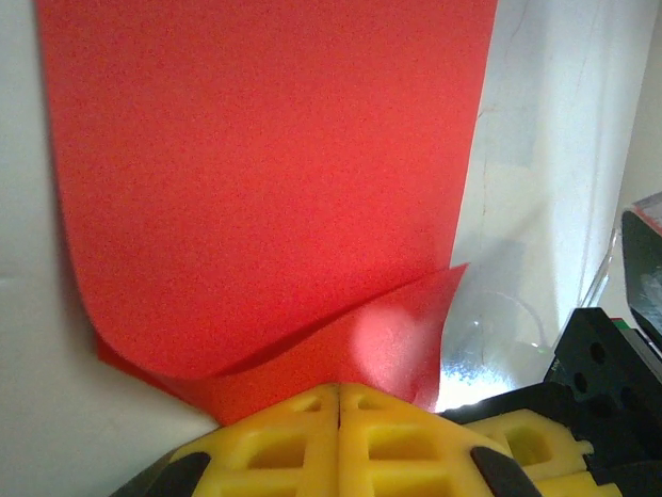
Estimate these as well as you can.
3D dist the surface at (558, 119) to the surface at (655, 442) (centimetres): 15
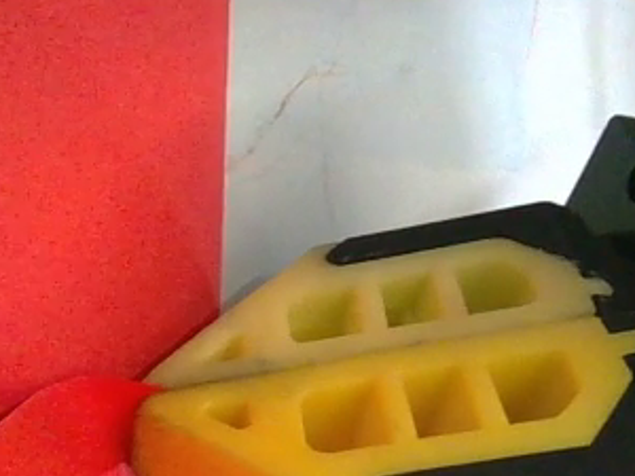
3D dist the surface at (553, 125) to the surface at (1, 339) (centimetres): 24
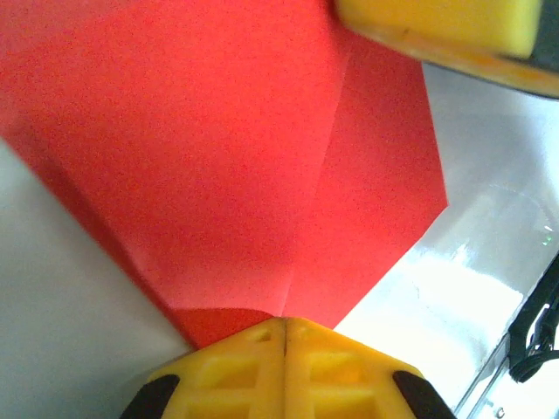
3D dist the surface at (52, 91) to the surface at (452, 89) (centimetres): 12
